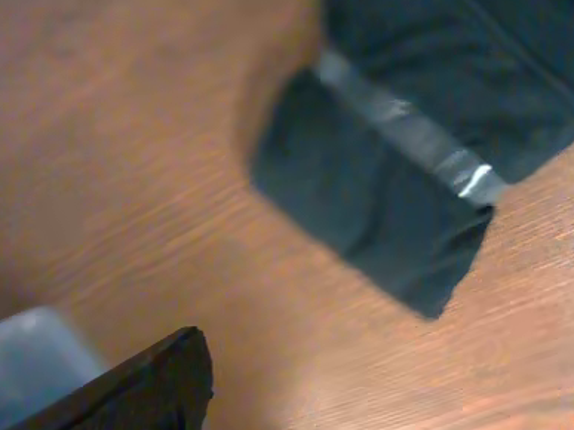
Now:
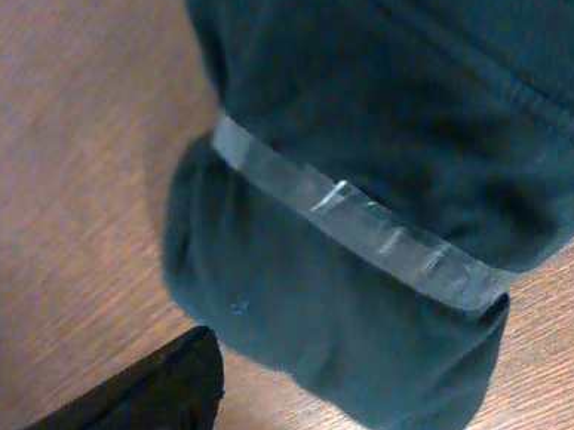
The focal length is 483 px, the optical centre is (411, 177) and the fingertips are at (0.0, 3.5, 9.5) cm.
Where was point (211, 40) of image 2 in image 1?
[329, 5]
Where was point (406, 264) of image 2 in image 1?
[435, 160]
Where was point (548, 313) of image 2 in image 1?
[518, 238]
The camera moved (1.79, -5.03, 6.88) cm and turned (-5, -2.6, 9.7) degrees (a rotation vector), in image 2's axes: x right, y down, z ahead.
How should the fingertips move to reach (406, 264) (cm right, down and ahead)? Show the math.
Match in image 1: (435, 160)
Lens distortion: small
Without the rotation = (435, 160) rotated by (5, 2.6, -9.7) degrees = (450, 112)
Disparity in y = 112 - 264 = -152 px
Pixels from centre = 112 - 177 = -65 px
Depth = (focal length · move down - pixels from centre · move ahead) / disparity = (483 · (-5.03) - (-65) · 6.88) / (-152) = (-2429.49 - (-447.2)) / (-152) = -1982.29 / (-152) = 13.0 cm
Right of the camera = (x - centre x) · depth / focal length = (406 - 411) · 13.0 / 483 = -0.1 cm
Down from the camera = (y - centre y) · depth / focal length = (264 - 177) · 13.0 / 483 = 2.3 cm
From the fingertips = (right, down, depth) - fingertips = (-0.1, 2.3, 13.0) - (0.0, 3.5, 9.5) = (-0.1, -1.2, 3.5) cm
Between the fingers? no
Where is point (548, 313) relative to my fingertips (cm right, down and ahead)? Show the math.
Match in image 1: (518, 238)
Lens distortion: small
Without the rotation = (518, 238) rotated by (5, 2.6, -9.7) degrees = (546, 175)
Disparity in y = 175 - 313 = -138 px
Pixels from centre = 175 - 177 = -2 px
Depth = (focal length · move down - pixels from centre · move ahead) / disparity = (483 · (-5.03) - (-2) · 6.88) / (-138) = (-2429.49 - (-13.76)) / (-138) = -2415.73 / (-138) = 17.5 cm
Right of the camera = (x - centre x) · depth / focal length = (548 - 411) · 17.5 / 483 = 5.0 cm
Down from the camera = (y - centre y) · depth / focal length = (313 - 177) · 17.5 / 483 = 4.9 cm
From the fingertips = (right, down, depth) - fingertips = (5.0, 4.9, 17.5) - (0.0, 3.5, 9.5) = (5.0, 1.4, 8.0) cm
Between the fingers? no
